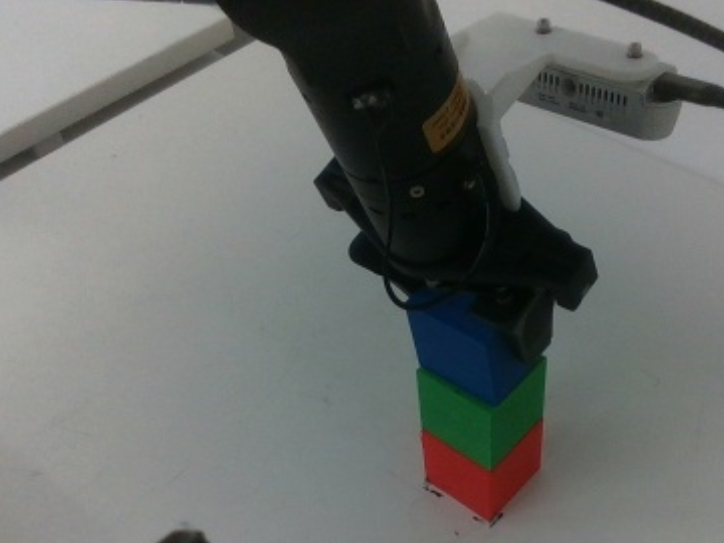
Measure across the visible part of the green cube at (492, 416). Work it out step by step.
True size ~ 6.4 cm
Opposite edges: (422, 422), (541, 412)
Apparent size = sqrt((541 - 422)**2 + (422 - 412)**2) = 119 px
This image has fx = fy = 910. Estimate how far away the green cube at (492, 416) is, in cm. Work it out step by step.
Distance = focal length * true size / apparent size = 910 * 6.4 / 119 = 48.9 cm
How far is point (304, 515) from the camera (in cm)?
52.7
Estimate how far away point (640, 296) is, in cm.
64.8
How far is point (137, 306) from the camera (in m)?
0.648
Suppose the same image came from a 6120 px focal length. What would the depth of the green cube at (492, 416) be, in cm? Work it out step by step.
Distance = focal length * true size / apparent size = 6120 * 6.4 / 119 = 329.1 cm
